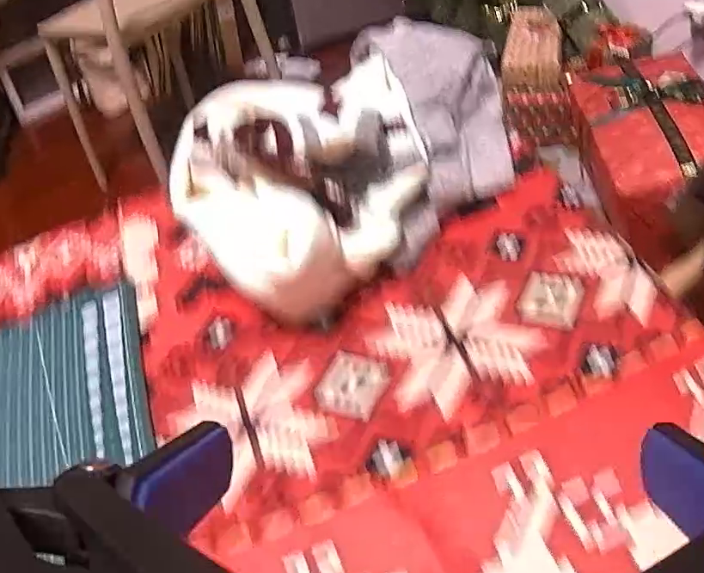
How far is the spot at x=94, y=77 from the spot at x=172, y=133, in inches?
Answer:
13.8 inches
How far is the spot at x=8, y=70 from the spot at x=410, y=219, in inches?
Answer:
73.5 inches
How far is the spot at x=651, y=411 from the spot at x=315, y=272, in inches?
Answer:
7.8 inches
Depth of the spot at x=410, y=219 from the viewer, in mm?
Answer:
404 millimetres
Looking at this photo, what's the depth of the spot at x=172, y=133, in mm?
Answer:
1567 millimetres
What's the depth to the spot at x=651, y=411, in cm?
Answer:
30.2 centimetres
